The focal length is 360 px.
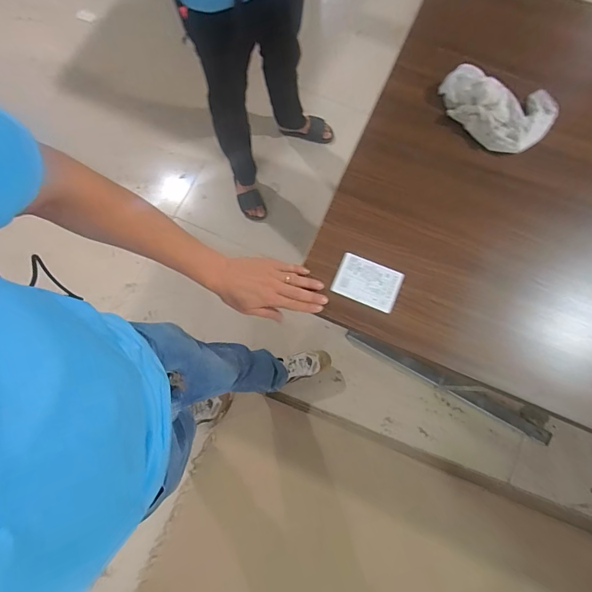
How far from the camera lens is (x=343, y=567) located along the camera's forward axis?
41.45 inches

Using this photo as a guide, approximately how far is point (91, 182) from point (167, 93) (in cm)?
157.0

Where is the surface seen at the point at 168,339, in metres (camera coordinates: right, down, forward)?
(-0.235, 0.080, 0.665)

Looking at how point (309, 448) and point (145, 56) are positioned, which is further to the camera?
point (145, 56)

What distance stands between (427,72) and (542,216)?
352 mm

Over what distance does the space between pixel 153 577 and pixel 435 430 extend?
1.079m

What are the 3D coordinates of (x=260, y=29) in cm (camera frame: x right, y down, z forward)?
(-8.9, -66.6, 90.3)

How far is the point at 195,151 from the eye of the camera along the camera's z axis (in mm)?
1619

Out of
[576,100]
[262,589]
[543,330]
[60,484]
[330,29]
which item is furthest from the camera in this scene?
[330,29]

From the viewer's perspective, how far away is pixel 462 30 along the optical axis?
0.796m

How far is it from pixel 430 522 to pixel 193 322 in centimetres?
107.6

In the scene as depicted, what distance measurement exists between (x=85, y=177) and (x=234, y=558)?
1.258m

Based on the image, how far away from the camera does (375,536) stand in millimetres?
1077

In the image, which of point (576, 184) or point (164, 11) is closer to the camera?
point (576, 184)

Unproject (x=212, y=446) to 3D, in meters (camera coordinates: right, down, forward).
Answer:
(-0.303, 0.546, 1.309)

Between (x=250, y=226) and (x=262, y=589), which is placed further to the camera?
(x=250, y=226)

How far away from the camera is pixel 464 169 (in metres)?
0.671

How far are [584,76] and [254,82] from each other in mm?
1064

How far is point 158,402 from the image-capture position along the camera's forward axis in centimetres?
57.2

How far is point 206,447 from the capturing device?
4.282 feet

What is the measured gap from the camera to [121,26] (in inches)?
68.64

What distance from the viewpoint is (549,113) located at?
68.4 centimetres

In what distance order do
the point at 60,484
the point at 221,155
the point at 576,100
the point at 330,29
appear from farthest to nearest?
1. the point at 330,29
2. the point at 221,155
3. the point at 576,100
4. the point at 60,484
